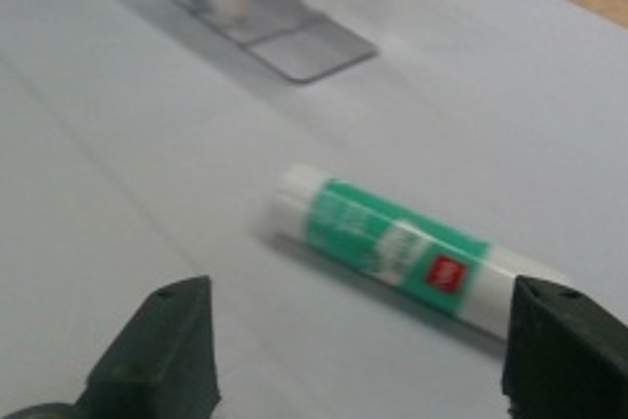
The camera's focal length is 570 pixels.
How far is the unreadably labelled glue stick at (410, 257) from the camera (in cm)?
18.0
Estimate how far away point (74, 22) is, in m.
0.292
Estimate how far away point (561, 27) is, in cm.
32.6
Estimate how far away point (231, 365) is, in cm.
17.2
